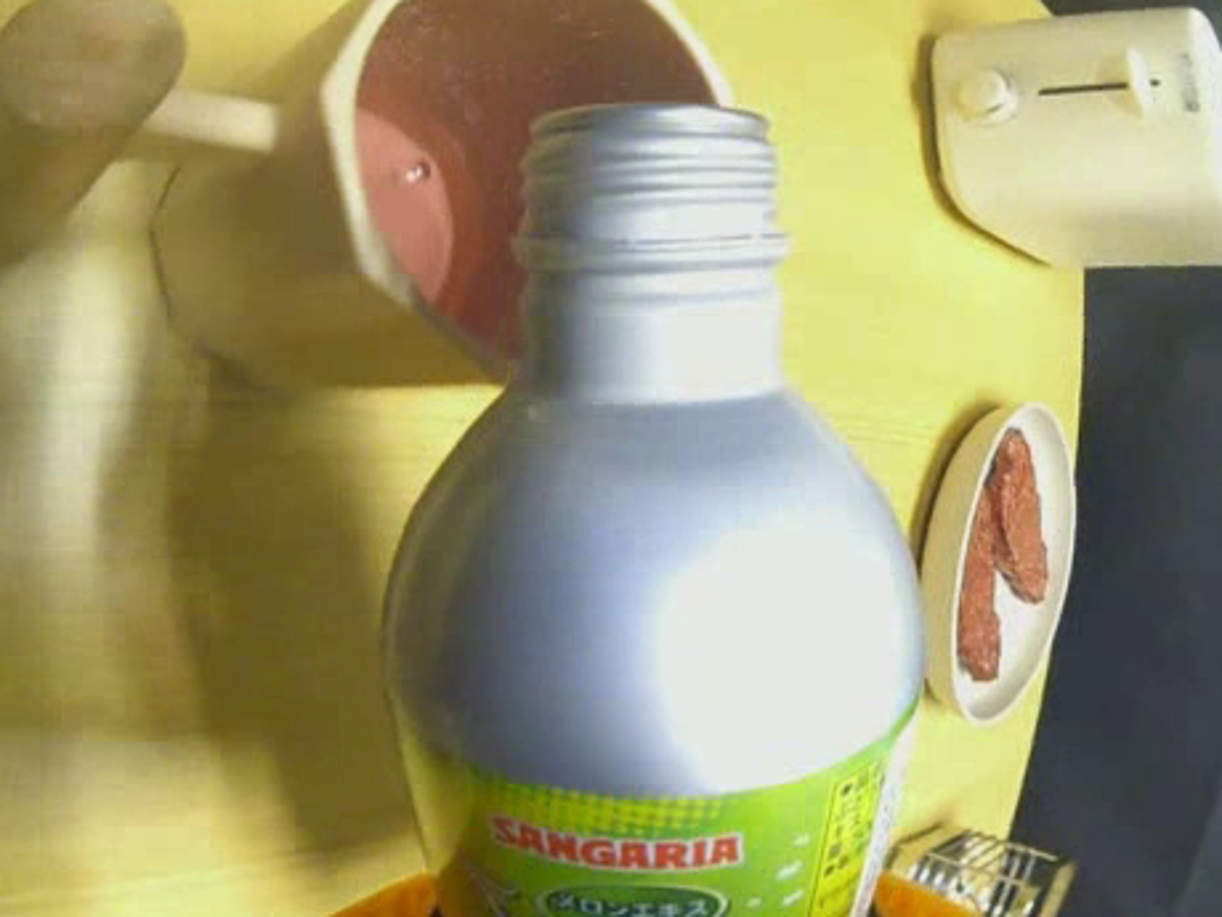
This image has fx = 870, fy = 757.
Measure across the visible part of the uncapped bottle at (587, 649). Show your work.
Actual size ≈ 5.8 cm
Edges: (390, 698), (909, 572)
Apparent size = √((909 − 390)² + (698 − 572)²) = 534 px
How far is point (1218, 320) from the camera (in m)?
0.610
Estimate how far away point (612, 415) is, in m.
0.085
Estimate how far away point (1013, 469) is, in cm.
46.6
